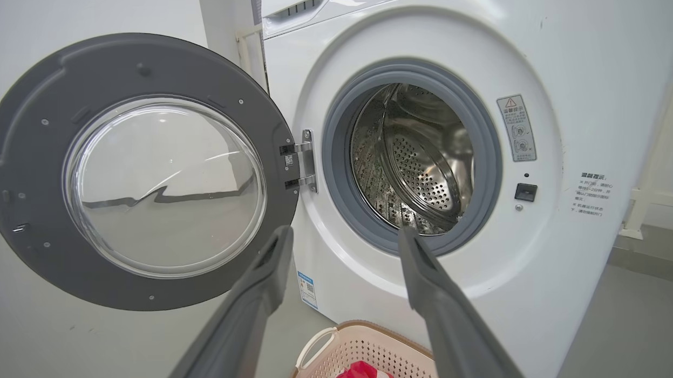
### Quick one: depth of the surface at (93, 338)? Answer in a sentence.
The surface at (93, 338) appears at a camera distance of 71.7 centimeters.

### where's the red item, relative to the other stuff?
The red item is in the basket on the floor in front of the washing machine.

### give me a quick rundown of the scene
A white front-loading washing machine stands with its round door swung open to the left, showing a metal drum. A light-colored plastic basket with something red in it sits on the floor at the bottom of the view. Two dark gripper fingers reach in from the lower edge.

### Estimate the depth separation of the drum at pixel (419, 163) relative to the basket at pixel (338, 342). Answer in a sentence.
Along the viewing axis, the drum at pixel (419, 163) lies beyond the basket at pixel (338, 342) by 27.0 centimeters.

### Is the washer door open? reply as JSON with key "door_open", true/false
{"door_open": true}

